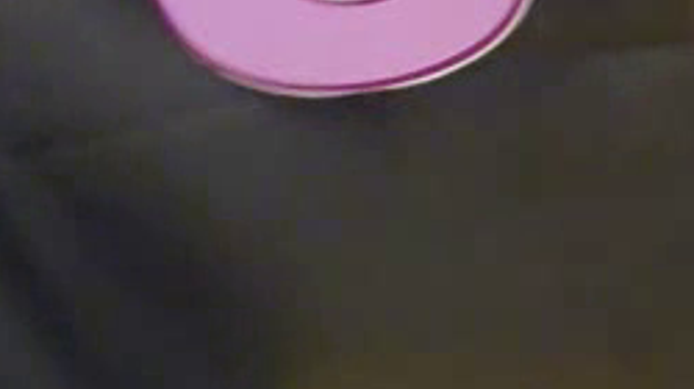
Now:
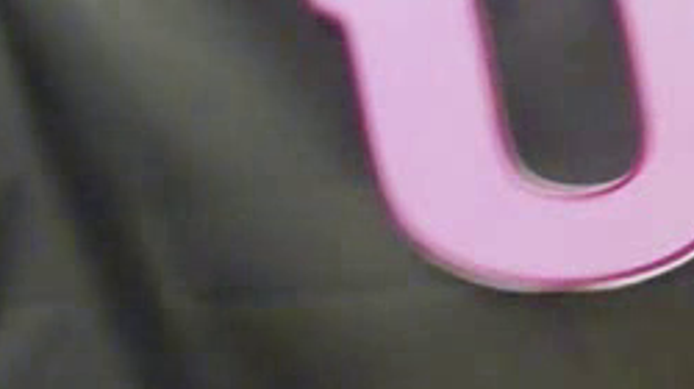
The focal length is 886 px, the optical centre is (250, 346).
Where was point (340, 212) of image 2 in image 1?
[125, 46]
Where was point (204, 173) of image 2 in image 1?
out of view
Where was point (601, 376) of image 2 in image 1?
[420, 174]
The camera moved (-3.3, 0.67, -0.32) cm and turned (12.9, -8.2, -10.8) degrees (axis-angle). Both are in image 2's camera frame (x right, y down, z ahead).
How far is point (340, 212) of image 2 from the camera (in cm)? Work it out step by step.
Match in image 1: (125, 46)
Lens distortion: too large to triangulate
Estimated depth ~ 66.0 cm
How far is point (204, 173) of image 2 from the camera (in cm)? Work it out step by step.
Match in image 1: out of view, so can't triangulate
Estimated depth ~ 70.5 cm
